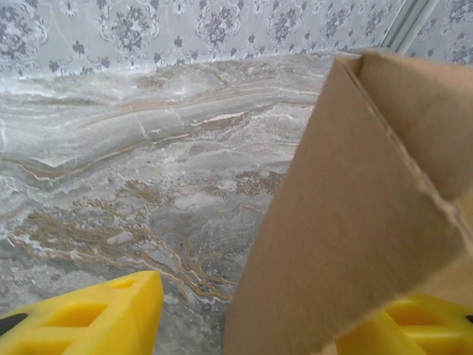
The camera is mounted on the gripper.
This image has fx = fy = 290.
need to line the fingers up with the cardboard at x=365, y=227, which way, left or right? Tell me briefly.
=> Right, that's it.
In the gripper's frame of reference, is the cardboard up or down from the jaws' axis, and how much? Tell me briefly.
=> That's 3.9 cm up, gripper frame.
